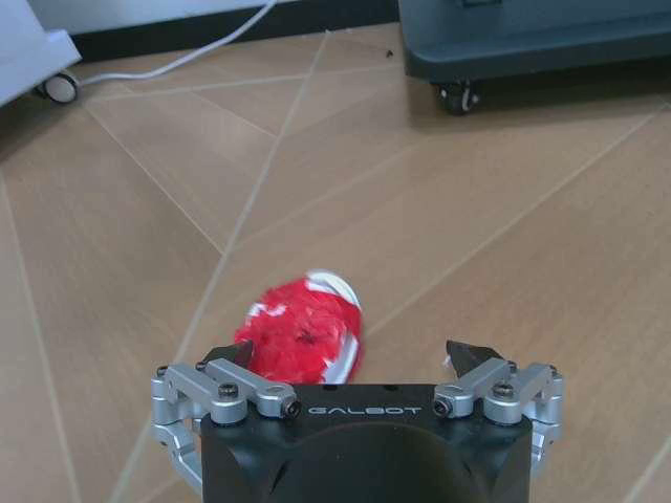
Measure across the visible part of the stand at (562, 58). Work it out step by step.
Physical size: about 20.7 cm
Edge pixels: (404, 58), (651, 58)
Size in pixels = 651 - 404 = 247 px
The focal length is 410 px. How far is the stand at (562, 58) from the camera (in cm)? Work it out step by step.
Depth = focal length * physical size / size in pixels = 410 * 20.7 / 247 = 34.4 cm
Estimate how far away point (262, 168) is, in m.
0.43
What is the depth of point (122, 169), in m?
0.48
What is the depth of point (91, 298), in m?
0.32
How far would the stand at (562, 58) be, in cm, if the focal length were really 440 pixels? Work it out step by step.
Depth = focal length * physical size / size in pixels = 440 * 20.7 / 247 = 36.9 cm
